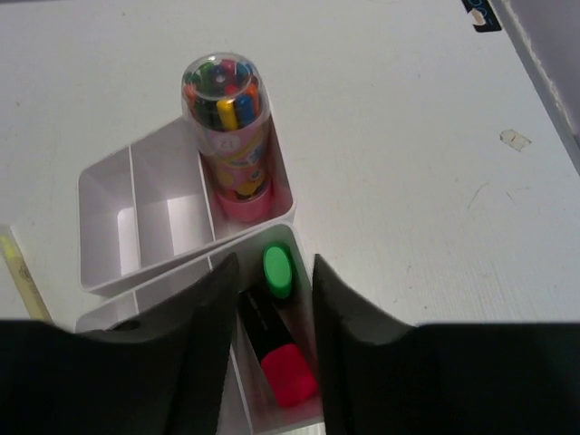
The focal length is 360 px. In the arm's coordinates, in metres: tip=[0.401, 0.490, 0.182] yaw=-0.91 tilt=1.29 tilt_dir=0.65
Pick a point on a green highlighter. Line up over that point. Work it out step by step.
Green highlighter: pixel (276, 260)
Where the gripper would land: (275, 291)
Offset right in the image ≈ 0.000 m
Offset up in the image ≈ 0.016 m
Image right, in the arm's axes = (cos(yaw), sin(yaw)) = (cos(-0.91), sin(-0.91)) = (0.614, -0.790)
Image up, in the arm's axes = (-sin(yaw), cos(yaw)) = (0.790, 0.614)
Move = offset right · image right + offset up · image up = 0.000 · (0.614, -0.790) + 0.016 · (0.790, 0.614) = (0.013, 0.010) m
New position = tip + move = (0.401, 0.490) + (0.013, 0.010) = (0.414, 0.500) m
Length of the move = √(0.013² + 0.010²) = 0.016 m
Lined up already (within 0.02 m)? 0.016 < 0.02, so yes
